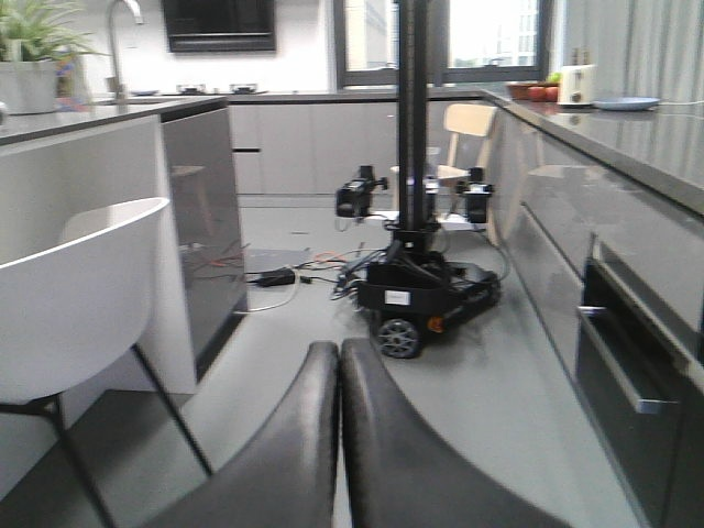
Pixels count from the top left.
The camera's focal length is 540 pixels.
Looking at this photo, would you say pixel 657,490 is nearer to the camera than pixel 37,166? -> Yes.
Distance, pixel 323,304 to pixel 409,389? Measure in meters. Use a full sentence. -> The direct distance between pixel 323,304 and pixel 409,389 works out to 0.76 m.
Depth estimate for pixel 567,72, please. Measure in meters. Use a full sentence. -> From the lens, pixel 567,72 is about 2.19 m away.
In the actual world, pixel 37,166 is how far from pixel 486,188? Measure in meters. Use a full sentence. -> The direct distance between pixel 37,166 and pixel 486,188 works out to 1.57 m.
